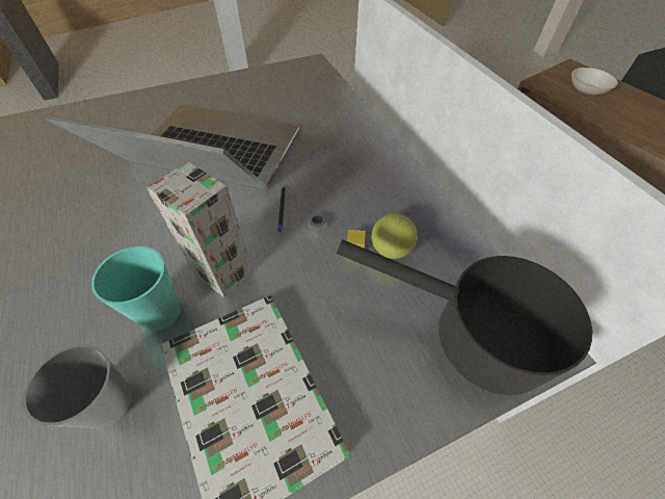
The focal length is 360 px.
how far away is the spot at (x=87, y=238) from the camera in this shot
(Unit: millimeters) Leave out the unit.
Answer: 641
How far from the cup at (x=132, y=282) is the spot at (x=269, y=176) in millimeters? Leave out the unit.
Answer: 329
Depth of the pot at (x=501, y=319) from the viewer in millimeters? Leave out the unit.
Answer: 549
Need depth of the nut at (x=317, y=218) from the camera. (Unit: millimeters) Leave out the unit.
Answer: 664
